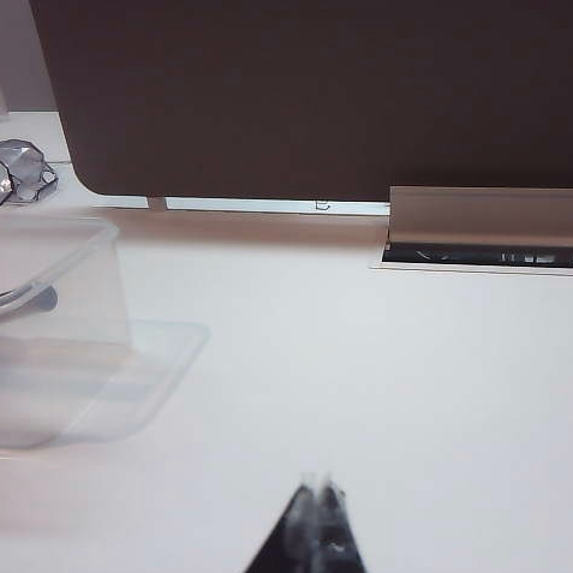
Operator: The box at (45, 336) — how far ahead of the fingertips along the approach axis in metres?
Robot: 0.215 m.
Operator: How far should you strafe to line up with the box at (45, 336) in metres?
Robot: 0.198 m to the left.
